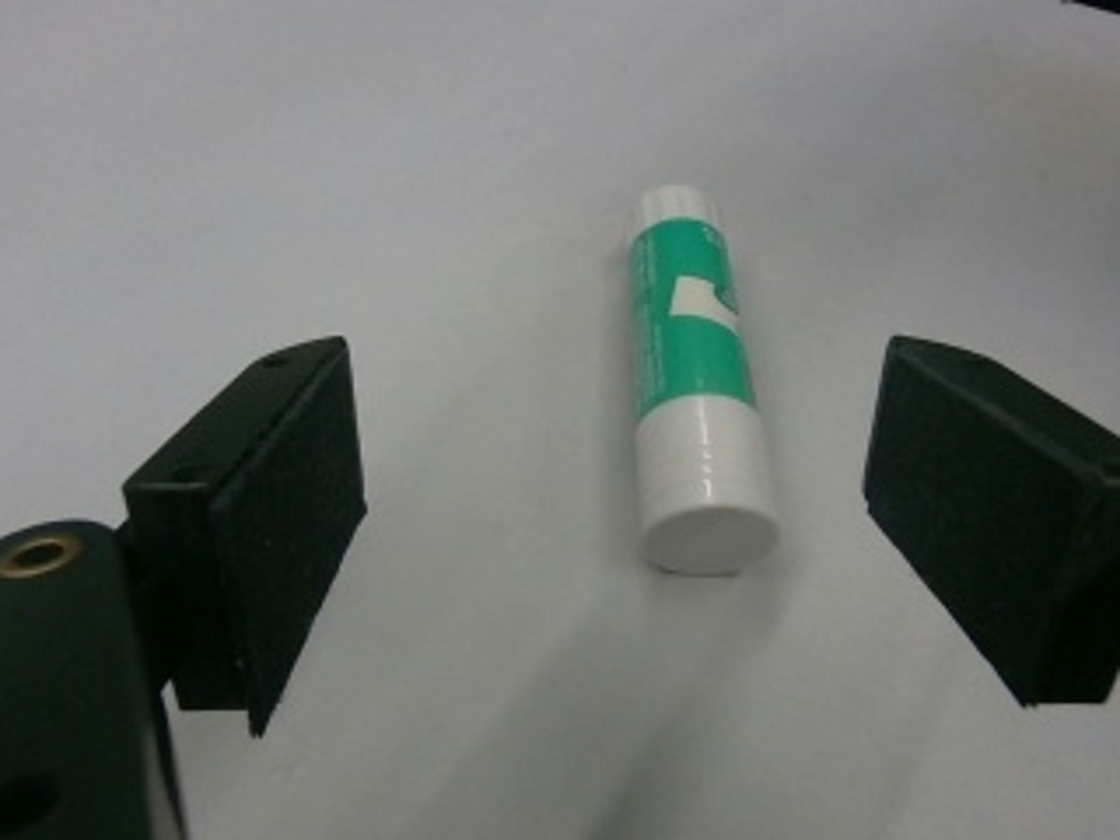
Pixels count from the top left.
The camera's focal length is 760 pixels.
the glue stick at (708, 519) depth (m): 0.14
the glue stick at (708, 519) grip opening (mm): 22
